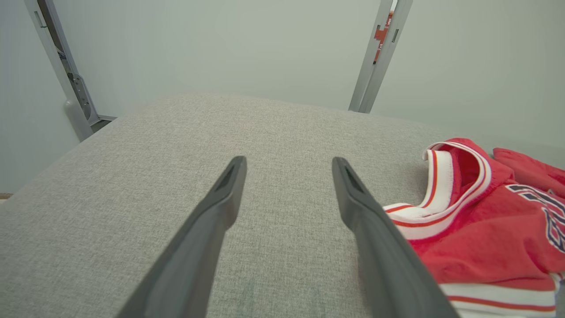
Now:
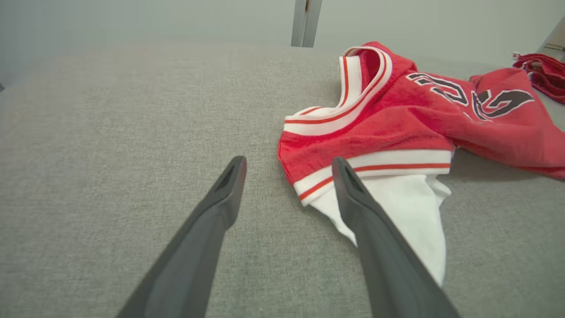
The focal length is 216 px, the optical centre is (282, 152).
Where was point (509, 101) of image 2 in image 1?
out of view
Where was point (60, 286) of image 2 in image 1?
out of view
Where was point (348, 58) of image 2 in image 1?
[437, 153]
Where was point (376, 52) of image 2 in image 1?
[473, 155]
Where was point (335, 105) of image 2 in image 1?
[420, 200]
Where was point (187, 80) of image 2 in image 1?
[271, 149]
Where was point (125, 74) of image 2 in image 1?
[215, 134]
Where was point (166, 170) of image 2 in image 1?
[256, 255]
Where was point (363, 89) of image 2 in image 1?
[455, 192]
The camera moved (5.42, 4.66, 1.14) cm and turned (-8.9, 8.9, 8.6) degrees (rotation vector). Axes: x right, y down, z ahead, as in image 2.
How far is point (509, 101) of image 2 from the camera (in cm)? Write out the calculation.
Match in image 1: out of view, so can't triangulate
Estimated depth ≈ 21.4 cm
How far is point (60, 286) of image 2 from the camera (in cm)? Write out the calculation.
Match in image 1: out of view, so can't triangulate
Estimated depth ≈ 11.6 cm
